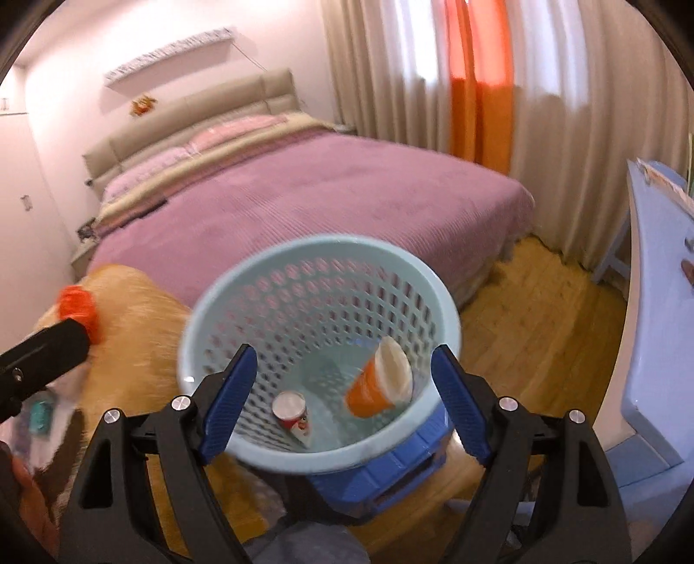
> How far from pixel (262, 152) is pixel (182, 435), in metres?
~1.74 m
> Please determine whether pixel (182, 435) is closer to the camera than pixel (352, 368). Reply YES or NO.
YES
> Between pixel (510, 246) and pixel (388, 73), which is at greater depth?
pixel (388, 73)
